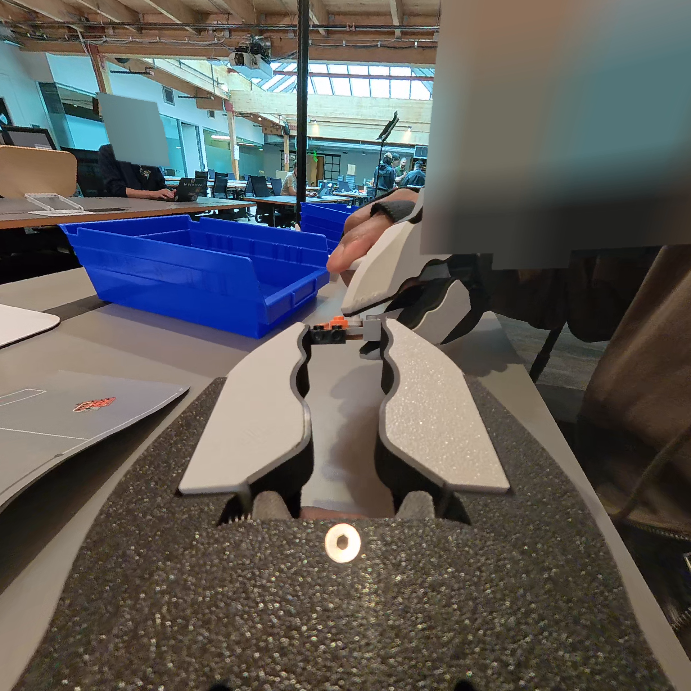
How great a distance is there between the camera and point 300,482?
76 mm

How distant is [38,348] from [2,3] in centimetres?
880.1

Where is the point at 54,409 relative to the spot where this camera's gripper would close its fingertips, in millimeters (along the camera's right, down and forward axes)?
(-214, 57, 69)

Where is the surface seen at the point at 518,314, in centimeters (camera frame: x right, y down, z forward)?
(19.1, -3.5, 32.0)

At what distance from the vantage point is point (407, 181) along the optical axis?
15.847ft

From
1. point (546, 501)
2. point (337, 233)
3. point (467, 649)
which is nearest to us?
point (467, 649)

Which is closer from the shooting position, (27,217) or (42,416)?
(42,416)

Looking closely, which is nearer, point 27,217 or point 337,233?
point 337,233

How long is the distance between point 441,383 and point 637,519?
220 millimetres

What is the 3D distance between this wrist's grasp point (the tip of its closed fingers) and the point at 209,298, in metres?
0.268

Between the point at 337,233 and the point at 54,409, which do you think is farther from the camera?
the point at 337,233

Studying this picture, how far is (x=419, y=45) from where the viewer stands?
14.757ft

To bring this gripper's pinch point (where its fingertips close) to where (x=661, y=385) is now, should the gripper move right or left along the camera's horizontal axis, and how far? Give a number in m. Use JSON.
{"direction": "right", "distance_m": 0.227}

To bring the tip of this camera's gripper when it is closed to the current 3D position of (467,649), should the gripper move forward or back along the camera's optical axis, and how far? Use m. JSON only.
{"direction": "back", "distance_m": 0.105}

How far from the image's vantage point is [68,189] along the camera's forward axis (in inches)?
61.86

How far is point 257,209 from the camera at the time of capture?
14.110 feet

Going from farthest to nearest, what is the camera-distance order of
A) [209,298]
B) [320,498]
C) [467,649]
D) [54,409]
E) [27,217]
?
[27,217], [209,298], [54,409], [320,498], [467,649]

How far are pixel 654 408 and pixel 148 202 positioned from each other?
2.851 metres

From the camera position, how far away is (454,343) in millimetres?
399

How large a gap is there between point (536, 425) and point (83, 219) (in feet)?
6.775

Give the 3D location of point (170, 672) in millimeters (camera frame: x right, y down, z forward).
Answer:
(-23, 42, 38)

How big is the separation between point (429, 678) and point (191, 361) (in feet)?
1.067

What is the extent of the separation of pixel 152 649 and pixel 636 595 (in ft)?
0.780

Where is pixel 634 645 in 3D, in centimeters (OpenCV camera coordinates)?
(4.2, 4.4, 4.2)

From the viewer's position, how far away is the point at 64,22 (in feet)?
15.949

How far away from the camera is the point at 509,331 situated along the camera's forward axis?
2.206 metres

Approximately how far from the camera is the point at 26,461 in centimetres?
15.3
